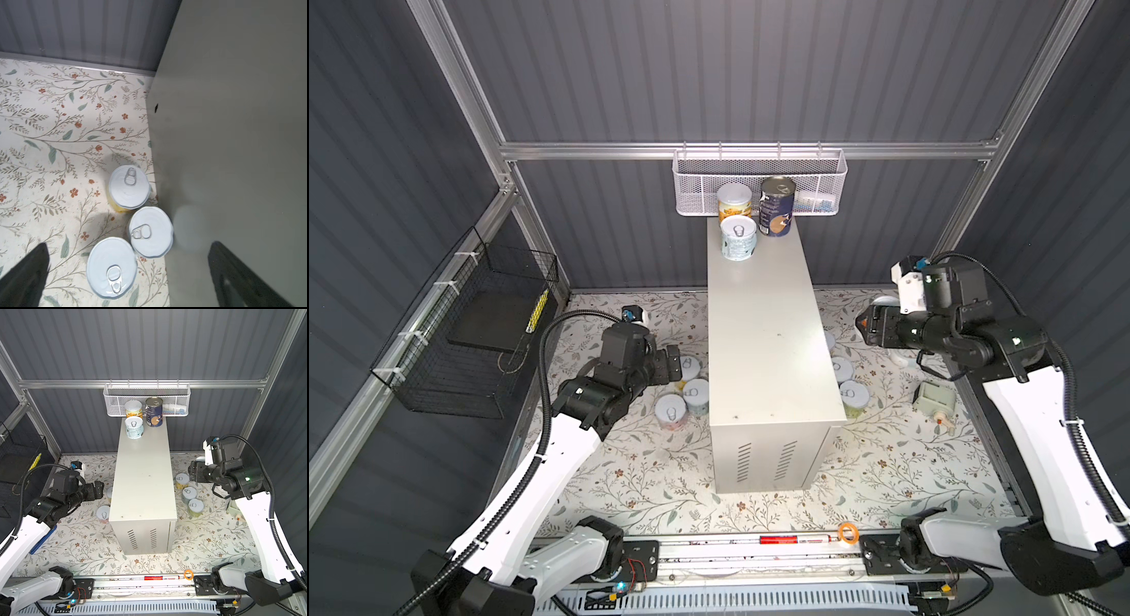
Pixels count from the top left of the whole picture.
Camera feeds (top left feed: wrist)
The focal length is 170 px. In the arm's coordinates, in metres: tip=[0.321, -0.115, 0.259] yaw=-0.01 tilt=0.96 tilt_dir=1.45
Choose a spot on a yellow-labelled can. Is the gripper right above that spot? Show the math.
Yellow-labelled can: pixel (129, 185)
Where the gripper would land: (106, 252)
Error right in the picture ≈ 0.034 m
Error up in the picture ≈ 0.097 m
Picture right, in the arm's axes = (cos(yaw), sin(yaw)) = (cos(-0.01), sin(-0.01)) = (1.000, -0.010)
Picture up, in the arm's axes = (-sin(yaw), cos(yaw)) = (0.010, 1.000)
Move = error right · picture right + error up · picture up = 0.034 · (1.000, -0.010) + 0.097 · (0.010, 1.000) = (0.035, 0.097) m
Target = tip + move = (0.321, -0.115) + (0.035, 0.097) = (0.356, -0.018) m
Length of the move = √(0.035² + 0.097²) = 0.103 m
Lined up (within 0.02 m)? 0.103 ≥ 0.02, so no
